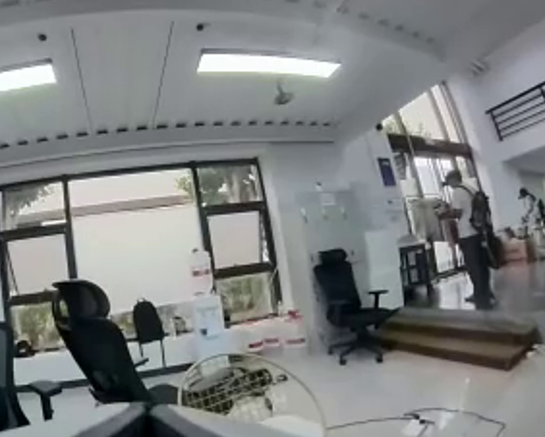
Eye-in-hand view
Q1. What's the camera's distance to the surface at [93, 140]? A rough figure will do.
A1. Close to 3.1 m.

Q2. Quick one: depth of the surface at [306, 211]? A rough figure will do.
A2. It's roughly 3.8 m from the lens.

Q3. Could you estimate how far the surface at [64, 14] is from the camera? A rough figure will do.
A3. I'd say 1.4 m.

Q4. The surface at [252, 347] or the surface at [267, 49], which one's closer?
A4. The surface at [267, 49] is nearer the lens.

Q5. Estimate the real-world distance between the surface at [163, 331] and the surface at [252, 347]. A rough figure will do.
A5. My estimate is 1.1 m.

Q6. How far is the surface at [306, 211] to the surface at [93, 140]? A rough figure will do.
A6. Close to 2.8 m.

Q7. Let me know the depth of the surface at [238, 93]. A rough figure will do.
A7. It's 3.4 m away.

